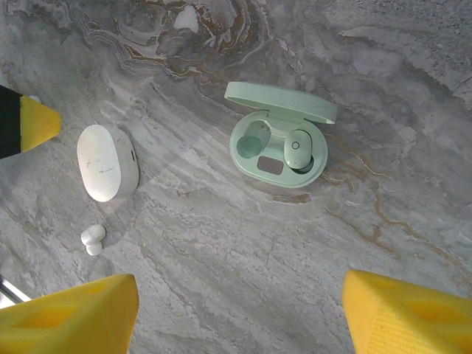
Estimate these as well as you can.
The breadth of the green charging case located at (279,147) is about 5.6 centimeters.
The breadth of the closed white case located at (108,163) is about 4.4 centimeters.
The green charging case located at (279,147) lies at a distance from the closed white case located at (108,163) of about 12.6 centimeters.
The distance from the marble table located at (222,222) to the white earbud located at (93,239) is 11.7 centimeters.
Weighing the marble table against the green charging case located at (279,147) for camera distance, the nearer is the green charging case.
